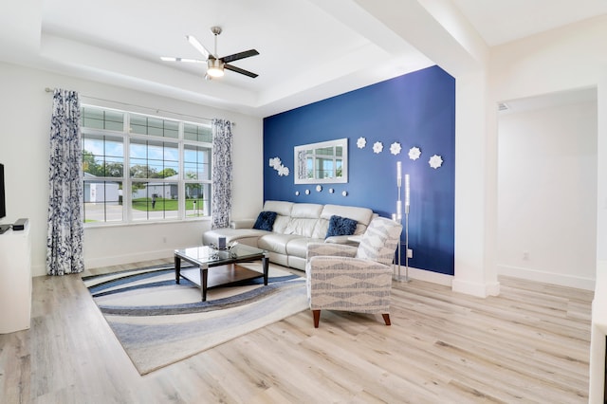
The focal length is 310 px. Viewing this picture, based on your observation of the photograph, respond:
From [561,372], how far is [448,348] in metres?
0.70

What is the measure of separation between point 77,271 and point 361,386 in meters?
4.49

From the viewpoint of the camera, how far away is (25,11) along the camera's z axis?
9.39 ft

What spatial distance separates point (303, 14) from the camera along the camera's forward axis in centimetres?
333

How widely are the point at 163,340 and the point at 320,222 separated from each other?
3137 mm

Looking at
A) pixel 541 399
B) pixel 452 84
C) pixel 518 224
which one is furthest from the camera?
pixel 518 224

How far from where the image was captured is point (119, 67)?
172 inches

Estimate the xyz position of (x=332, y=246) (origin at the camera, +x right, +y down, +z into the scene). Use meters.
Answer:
(0.32, 0.49, 3.41)

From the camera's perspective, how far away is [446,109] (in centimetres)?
402

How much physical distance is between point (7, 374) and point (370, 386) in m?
2.38

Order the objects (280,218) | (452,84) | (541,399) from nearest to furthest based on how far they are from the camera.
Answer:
(541,399) → (452,84) → (280,218)

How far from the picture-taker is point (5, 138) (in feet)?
13.4

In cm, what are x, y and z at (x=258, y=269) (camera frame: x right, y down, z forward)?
(-69, 104, 471)

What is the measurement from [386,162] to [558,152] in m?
2.31

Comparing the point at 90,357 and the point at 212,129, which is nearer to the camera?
the point at 90,357

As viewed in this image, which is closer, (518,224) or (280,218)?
(518,224)

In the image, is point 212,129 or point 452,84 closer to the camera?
point 452,84

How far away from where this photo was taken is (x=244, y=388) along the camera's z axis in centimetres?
192

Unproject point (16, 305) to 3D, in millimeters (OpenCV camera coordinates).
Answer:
(-2436, 882, 2600)

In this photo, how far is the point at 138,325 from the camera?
279 cm

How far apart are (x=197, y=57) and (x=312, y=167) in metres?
2.61

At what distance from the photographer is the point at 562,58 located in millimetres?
3168

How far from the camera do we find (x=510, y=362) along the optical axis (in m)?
2.23
